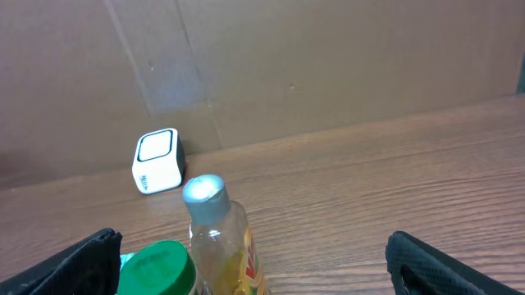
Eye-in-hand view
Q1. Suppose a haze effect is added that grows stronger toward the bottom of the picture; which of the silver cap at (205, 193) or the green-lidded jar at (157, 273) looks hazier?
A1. the green-lidded jar

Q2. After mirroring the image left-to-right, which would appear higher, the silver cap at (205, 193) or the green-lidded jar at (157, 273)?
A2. the silver cap

